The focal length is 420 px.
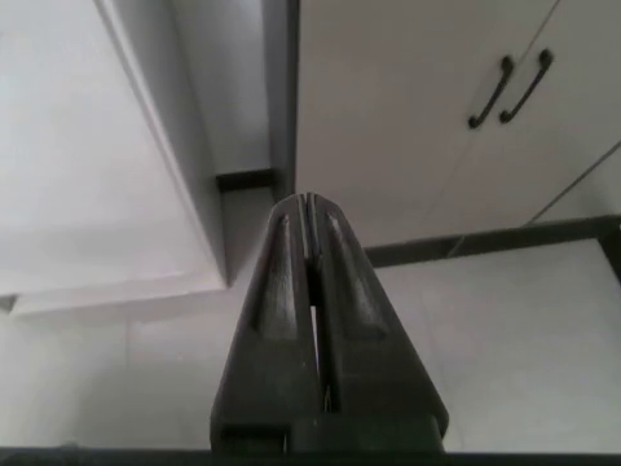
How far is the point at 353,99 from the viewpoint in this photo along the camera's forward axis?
582 millimetres

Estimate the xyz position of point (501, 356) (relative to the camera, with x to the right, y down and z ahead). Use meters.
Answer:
(0.490, 0.320, 1.143)

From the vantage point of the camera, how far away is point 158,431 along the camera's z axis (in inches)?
39.09

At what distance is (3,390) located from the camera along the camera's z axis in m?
0.978

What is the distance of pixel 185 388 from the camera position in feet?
3.372

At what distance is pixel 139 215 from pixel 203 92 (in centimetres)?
35.0

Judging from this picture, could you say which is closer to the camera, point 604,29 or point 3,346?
point 604,29

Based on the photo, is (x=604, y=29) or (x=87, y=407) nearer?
(x=604, y=29)

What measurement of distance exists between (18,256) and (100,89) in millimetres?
514

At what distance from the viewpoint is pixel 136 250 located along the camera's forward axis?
84.8cm

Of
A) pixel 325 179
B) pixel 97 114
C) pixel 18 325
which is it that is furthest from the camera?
pixel 18 325

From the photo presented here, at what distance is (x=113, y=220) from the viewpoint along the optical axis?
0.734m

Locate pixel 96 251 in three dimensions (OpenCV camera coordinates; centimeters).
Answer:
(-43.5, 3.8, 82.9)

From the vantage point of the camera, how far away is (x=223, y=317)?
3.594 feet

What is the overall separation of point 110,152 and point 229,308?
2.032ft

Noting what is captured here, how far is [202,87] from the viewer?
914 millimetres

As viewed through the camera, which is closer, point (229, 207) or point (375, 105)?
point (375, 105)

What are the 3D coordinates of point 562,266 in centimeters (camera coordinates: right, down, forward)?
(70.1, 9.2, 124.9)

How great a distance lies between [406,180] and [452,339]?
536 mm

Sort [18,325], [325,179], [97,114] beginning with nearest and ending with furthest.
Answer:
[97,114] < [325,179] < [18,325]

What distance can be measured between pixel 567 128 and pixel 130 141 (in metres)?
0.715

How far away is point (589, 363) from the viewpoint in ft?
3.817

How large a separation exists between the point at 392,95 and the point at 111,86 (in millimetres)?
361
